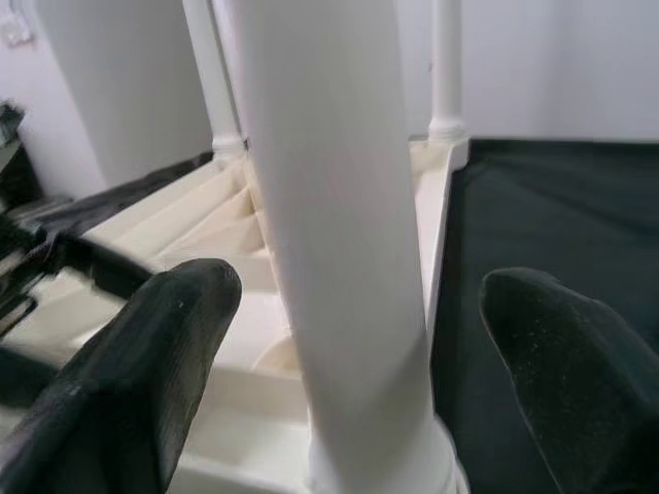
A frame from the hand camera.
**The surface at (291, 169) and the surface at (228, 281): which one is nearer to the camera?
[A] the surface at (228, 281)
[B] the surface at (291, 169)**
[B]

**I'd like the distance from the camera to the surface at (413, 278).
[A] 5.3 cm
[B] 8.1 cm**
[B]

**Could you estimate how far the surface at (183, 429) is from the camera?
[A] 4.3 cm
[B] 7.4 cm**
[B]

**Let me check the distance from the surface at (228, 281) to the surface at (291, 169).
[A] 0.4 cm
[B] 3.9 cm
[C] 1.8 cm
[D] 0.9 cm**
[B]

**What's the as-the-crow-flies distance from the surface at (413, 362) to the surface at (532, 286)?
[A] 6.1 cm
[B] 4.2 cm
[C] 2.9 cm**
[C]

